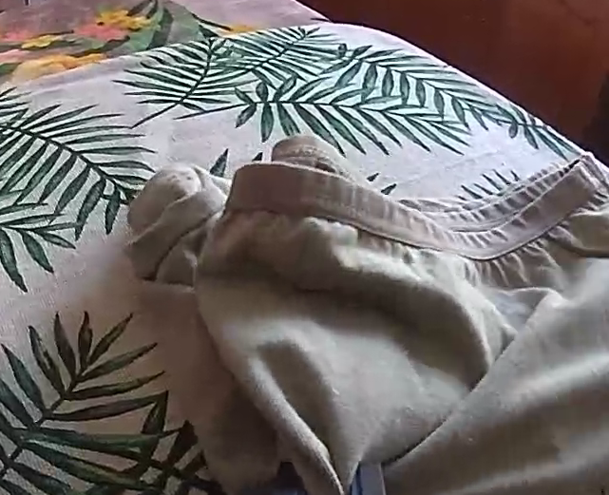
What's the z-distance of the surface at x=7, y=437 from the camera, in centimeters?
From the lens, the surface at x=7, y=437 is about 13.7 cm away.
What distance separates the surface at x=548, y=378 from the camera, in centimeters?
In this image, the depth of the surface at x=548, y=378 is roughly 14.5 cm.
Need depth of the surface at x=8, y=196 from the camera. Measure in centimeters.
Along the camera's viewing axis, the surface at x=8, y=196 is 21.7 cm out.
